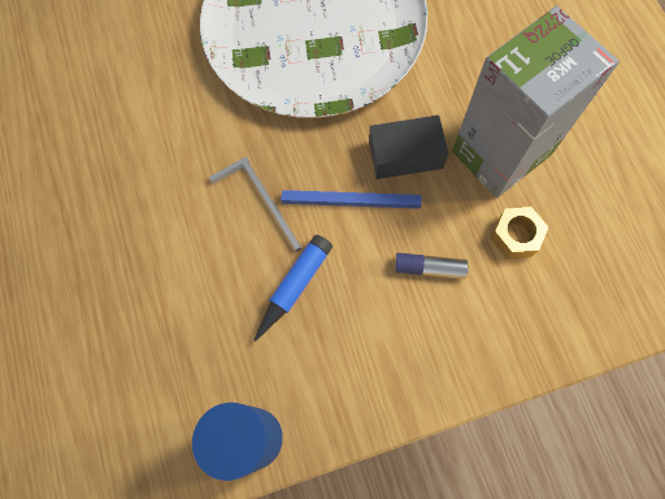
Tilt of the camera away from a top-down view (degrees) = 17
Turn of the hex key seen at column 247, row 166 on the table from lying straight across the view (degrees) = 59
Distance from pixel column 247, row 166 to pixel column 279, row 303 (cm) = 11.2
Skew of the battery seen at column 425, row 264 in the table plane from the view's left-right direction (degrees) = 6
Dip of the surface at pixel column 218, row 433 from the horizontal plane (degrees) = 0
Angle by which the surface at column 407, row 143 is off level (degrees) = 0
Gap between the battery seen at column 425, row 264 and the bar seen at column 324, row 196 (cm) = 3.7
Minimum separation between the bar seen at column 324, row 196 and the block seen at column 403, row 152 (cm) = 1.4
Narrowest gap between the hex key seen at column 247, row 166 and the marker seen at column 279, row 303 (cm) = 0.4
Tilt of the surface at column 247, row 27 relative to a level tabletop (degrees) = 0
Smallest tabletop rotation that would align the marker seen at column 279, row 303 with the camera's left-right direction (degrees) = 57
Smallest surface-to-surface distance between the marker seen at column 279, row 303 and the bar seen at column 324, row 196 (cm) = 2.7
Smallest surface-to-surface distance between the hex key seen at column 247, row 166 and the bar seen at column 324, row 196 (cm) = 0.5
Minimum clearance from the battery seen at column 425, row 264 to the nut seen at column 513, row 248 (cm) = 2.6
